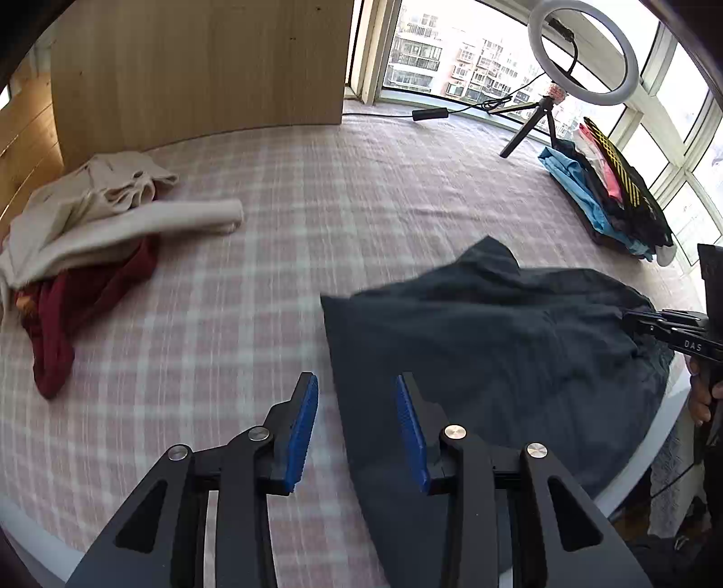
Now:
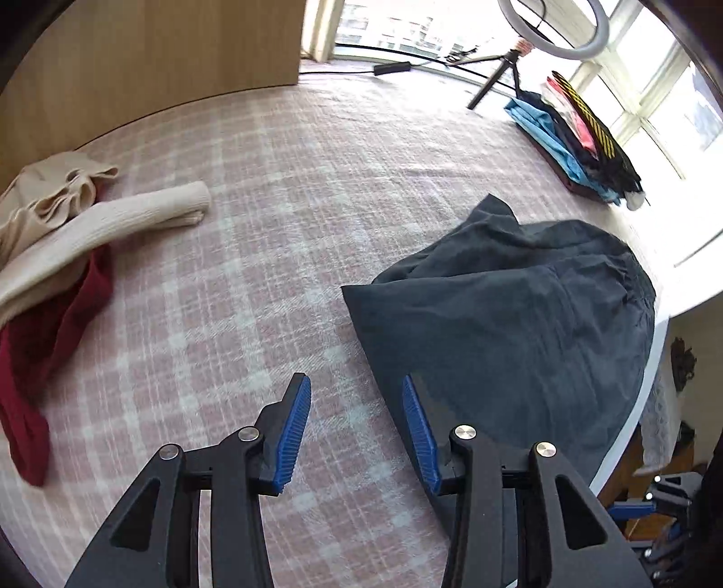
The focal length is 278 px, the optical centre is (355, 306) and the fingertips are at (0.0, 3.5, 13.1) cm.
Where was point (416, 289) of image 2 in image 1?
[384, 306]
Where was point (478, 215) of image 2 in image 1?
[469, 253]
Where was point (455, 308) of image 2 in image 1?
[418, 329]
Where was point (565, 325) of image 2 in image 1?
[550, 368]
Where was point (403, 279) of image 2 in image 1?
[377, 298]
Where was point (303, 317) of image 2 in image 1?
[292, 317]
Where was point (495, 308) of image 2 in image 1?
[464, 337]
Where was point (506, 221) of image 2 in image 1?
[501, 262]
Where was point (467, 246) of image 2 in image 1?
[448, 279]
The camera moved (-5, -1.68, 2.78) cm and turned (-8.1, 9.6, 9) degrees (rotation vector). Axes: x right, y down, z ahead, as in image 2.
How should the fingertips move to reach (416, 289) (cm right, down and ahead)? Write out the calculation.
In image 1: (384, 306)
Lens distortion: small
Corrected for the turn = (384, 306) rotated by (8.1, -9.6, -9) degrees = (334, 266)
Disparity in x = 334 − 416 = -82 px
Pixels from centre = 334 − 355 = -21 px
Depth = (focal length × move right − pixels from centre × move ahead) / disparity = (278 × (-5) − (-21) × 2.78) / (-82) = (-1390 − (-58.38)) / (-82) = -1331.62 / (-82) = 16.2 cm
Right of the camera = (x − centre x) × depth / focal length = (416 − 355) × 16.2 / 278 = 3.6 cm
Down from the camera = (y − centre y) × depth / focal length = (289 − 306) × 16.2 / 278 = -1.0 cm
Offset = (right, down, depth) − fingertips = (3.6, -1.0, 16.2) − (0.0, 3.5, 13.1) = (3.6, -4.5, 3.1) cm
Between the fingers? no
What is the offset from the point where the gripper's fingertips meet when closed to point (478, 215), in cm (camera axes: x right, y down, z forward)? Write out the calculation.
In image 1: (469, 253)
Lens distortion: too large to triangulate
Estimated depth ≈ 21.0 cm
Right of the camera ≈ 10.4 cm
Down from the camera ≈ -7.7 cm
Offset = (right, down, depth) − fingertips = (10.4, -7.7, 21.0) − (0.0, 3.5, 13.1) = (10.4, -11.2, 7.9) cm
Between the fingers? no
